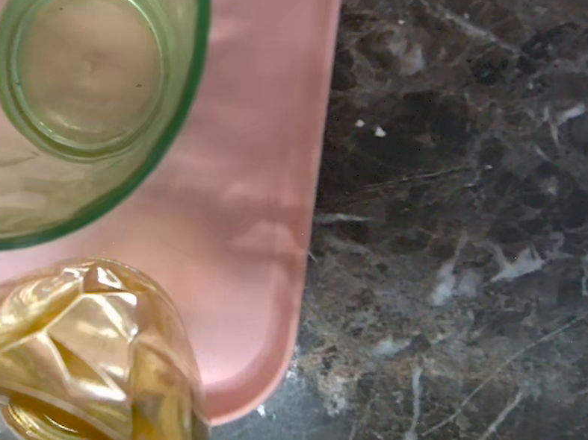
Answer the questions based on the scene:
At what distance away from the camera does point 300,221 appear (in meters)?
0.179

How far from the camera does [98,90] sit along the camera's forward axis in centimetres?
16.8

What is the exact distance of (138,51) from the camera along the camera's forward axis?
16.8 centimetres

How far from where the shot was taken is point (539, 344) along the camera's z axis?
0.706 feet

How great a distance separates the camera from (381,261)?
0.199 metres

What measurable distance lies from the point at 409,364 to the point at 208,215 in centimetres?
9.6

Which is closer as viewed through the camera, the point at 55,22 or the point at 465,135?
the point at 55,22

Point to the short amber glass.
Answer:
[81,338]

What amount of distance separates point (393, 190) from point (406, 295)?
1.51 inches

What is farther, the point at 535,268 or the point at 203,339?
the point at 535,268

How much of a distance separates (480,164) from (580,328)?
7.3cm

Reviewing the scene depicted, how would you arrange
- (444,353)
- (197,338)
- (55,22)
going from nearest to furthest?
(55,22) < (197,338) < (444,353)

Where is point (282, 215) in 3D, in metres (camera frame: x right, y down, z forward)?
(-0.006, -0.001, 0.184)

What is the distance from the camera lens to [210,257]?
0.183 metres

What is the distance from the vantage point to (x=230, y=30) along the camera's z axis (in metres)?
0.173

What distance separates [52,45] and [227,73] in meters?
0.062

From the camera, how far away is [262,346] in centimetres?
19.1

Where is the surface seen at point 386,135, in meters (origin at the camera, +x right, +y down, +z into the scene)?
(0.032, -0.029, 0.193)
